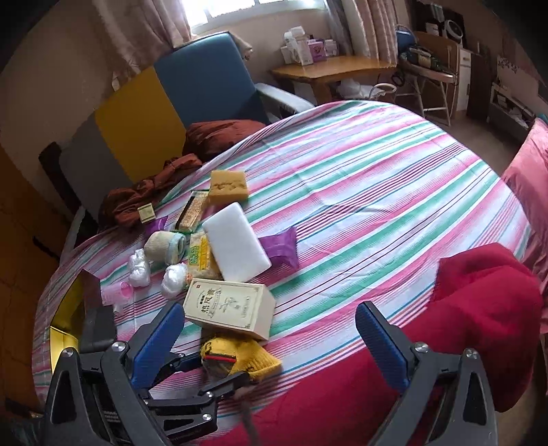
> How far away from the viewer does the point at 253,353 sit in centimeters?
19.5 cm
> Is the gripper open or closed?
Open
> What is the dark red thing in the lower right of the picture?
A crumpled blanket or cloth
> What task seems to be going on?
Picking up small items from a bed
> The point at 237,244 is less than 17 cm from camera, true? Answer yes or no.
no
